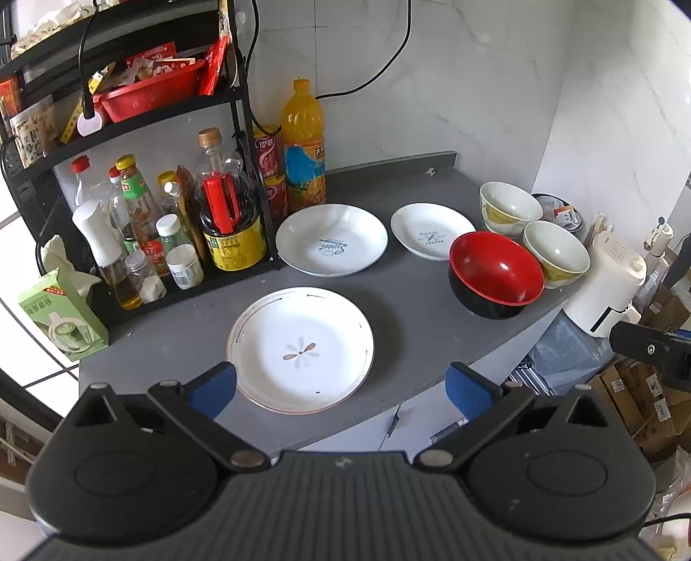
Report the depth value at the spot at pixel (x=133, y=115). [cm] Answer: Roughly 32 cm.
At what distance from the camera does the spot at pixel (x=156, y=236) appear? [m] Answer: Roughly 0.47 m.
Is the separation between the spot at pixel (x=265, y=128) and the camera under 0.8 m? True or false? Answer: True.
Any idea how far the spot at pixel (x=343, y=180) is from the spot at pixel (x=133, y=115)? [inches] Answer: Roughly 20 in.
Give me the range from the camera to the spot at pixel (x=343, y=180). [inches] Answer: Roughly 29 in.
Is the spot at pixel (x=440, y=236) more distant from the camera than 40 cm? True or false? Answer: True.
